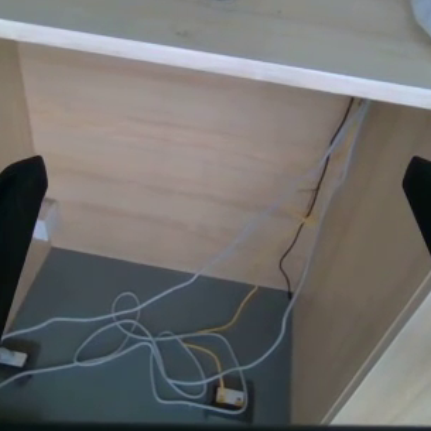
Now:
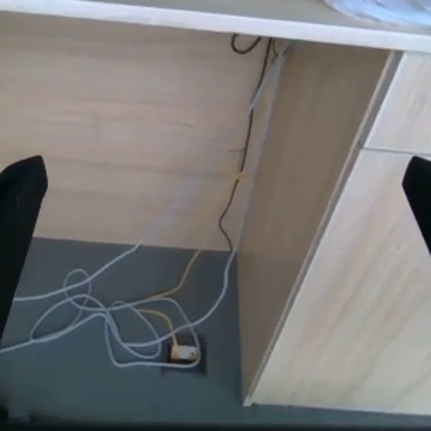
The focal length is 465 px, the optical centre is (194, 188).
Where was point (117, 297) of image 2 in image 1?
[166, 327]
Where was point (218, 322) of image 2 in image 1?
[269, 369]
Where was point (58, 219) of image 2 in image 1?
[117, 240]
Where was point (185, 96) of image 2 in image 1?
[260, 130]
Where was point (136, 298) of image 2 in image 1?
[185, 331]
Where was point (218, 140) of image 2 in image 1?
[289, 178]
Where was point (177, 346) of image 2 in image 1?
[223, 389]
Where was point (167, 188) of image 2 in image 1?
[229, 221]
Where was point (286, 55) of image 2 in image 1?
hidden
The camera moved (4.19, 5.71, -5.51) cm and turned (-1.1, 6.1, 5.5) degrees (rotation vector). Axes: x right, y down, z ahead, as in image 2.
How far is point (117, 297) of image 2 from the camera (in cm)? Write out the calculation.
Match in image 1: (166, 327)
Lens distortion: small
With the camera's turn undone = (166, 327) rotated by (1.1, -6.1, -5.5) degrees = (129, 323)
Shift in y = 323 - 297 = 26 px
Pixels from centre = 323 - 188 = 135 px
Depth = (focal length * move down - pixels from centre * move ahead) / shift = (465 * 5.71 - 135 * (-5.51)) / 26 = (2655.15 - (-743.85)) / 26 = 3399 / 26 = 130.7 cm
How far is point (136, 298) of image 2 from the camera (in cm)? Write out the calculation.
Match in image 1: (185, 331)
Lens distortion: small
With the camera's turn undone = (185, 331) rotated by (1.1, -6.1, -5.5) degrees = (149, 325)
Shift in y = 325 - 298 = 27 px
Pixels from centre = 325 - 188 = 137 px
Depth = (focal length * move down - pixels from centre * move ahead) / shift = (465 * 5.71 - 137 * (-5.51)) / 27 = (2655.15 - (-754.87)) / 27 = 3410.02 / 27 = 126.3 cm
